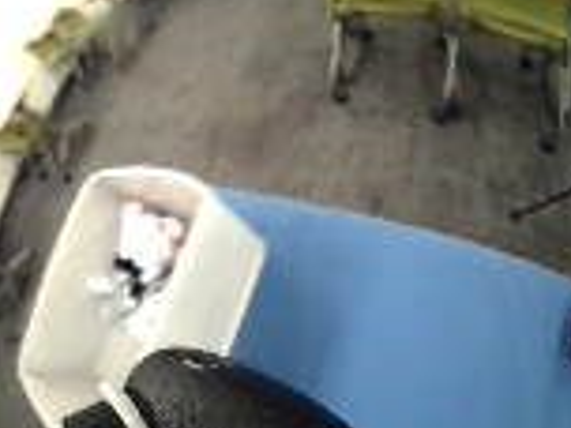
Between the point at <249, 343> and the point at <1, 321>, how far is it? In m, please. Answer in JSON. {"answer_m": 2.296}
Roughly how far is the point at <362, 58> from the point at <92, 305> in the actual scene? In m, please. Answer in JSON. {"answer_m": 1.654}
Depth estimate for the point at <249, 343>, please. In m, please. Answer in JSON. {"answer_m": 0.367}
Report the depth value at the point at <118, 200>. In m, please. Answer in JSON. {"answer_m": 0.395}
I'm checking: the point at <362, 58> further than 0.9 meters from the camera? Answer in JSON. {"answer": true}
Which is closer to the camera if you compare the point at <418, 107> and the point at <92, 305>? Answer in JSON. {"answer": "point at <92, 305>"}
